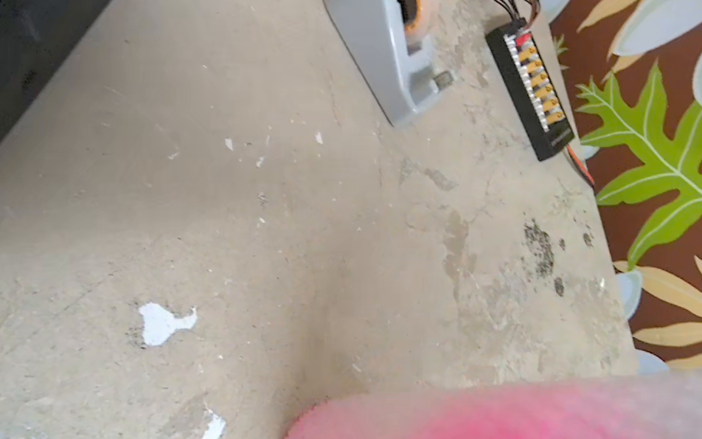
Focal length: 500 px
Q1. What's the distance to the surface at (96, 320) from the camera position (centimeters)? Roughly is fine.
A1. 24

Q2. what is distance of the surface at (332, 17) to the camera
Report lengths in centimeters. Roughly is fine.
A2. 40

Q3. Need to know how much deeper the surface at (210, 70) is than the surface at (211, 351). Report lengths in centimeters. Roughly is fine.
A3. 5

Q4. Depth to the surface at (419, 320), please. Report lengths in centimeters. Roughly is fine.
A4. 37

Q5. Estimate the real-world distance between the surface at (96, 320) and the surface at (210, 70). Report lengths in centimeters. Roughly is fine.
A5. 16

Q6. What distance is the surface at (212, 127) from the camera at (centimeters)? Roughly is fine.
A6. 31

